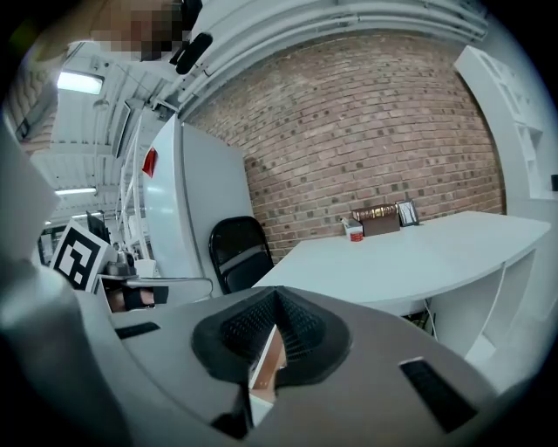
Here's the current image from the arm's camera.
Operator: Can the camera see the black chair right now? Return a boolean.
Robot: True
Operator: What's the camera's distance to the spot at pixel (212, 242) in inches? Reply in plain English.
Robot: From the viewpoint of this photo, the spot at pixel (212, 242) is 21.6 inches away.
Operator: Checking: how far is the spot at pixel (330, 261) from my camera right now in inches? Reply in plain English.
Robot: The range from the camera to the spot at pixel (330, 261) is 18.7 inches.
